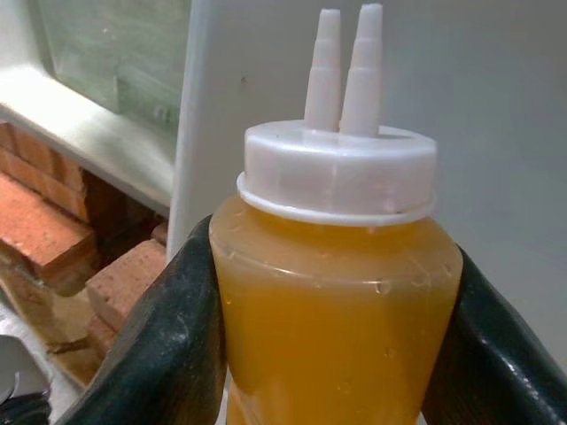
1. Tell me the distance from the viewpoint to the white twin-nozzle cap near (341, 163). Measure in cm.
around 5.5 cm
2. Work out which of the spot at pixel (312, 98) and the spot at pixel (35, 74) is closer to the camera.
the spot at pixel (312, 98)
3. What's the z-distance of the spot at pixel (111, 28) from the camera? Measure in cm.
around 43.3 cm
